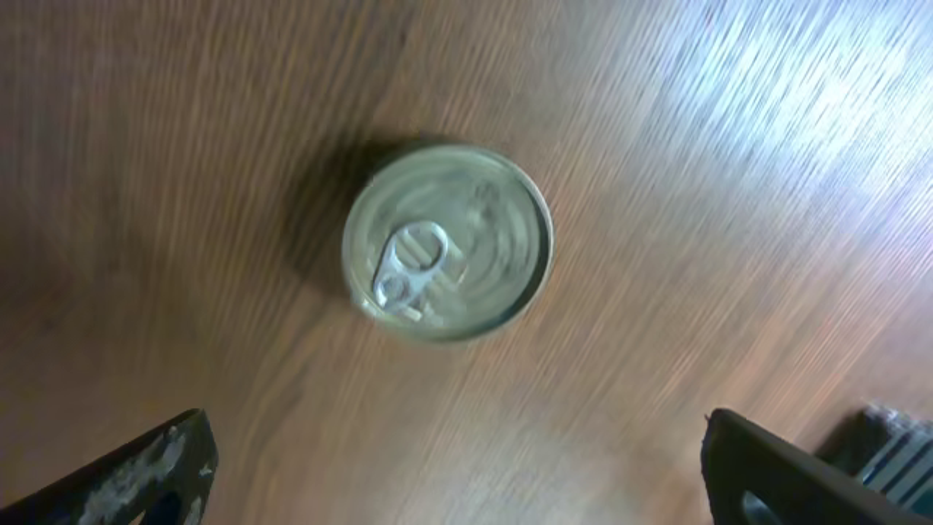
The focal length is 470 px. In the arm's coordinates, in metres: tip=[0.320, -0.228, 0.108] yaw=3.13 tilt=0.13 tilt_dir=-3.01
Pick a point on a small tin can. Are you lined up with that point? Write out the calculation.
Small tin can: pixel (448, 234)
Going straight down, the gripper lands at: (433, 263)
Offset right in the image ~ 0.006 m
Offset up in the image ~ 0.010 m
Image right, in the arm's axes = (cos(yaw), sin(yaw)) = (cos(3.13), sin(3.13)) = (-1.000, 0.012)
Image up, in the arm's axes = (-sin(yaw), cos(yaw)) = (-0.012, -1.000)
Move = offset right * image right + offset up * image up = 0.006 * (-1.000, 0.012) + 0.010 * (-0.012, -1.000) = (-0.006, -0.010) m
New position = tip + move = (0.320, -0.228) + (-0.006, -0.010) = (0.314, -0.238) m
Length of the move = sqrt((-0.006)**2 + (-0.010)**2) = 0.012 m
Lined up (within 0.02 m)? 0.012 < 0.02, so yes
